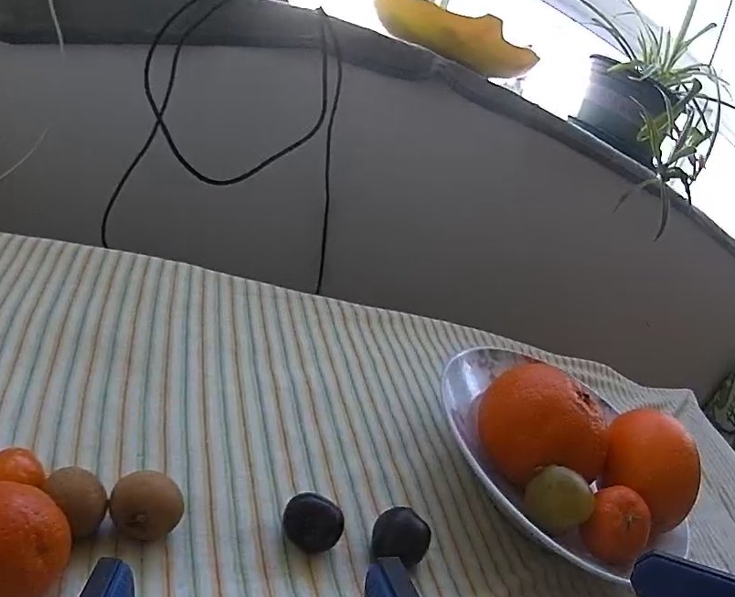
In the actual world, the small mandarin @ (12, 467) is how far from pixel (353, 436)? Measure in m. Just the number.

0.163

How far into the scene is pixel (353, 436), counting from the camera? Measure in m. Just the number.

0.272

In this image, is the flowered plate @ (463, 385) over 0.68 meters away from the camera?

no

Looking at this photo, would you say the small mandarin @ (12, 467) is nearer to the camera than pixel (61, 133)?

yes

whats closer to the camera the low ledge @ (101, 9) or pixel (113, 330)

pixel (113, 330)

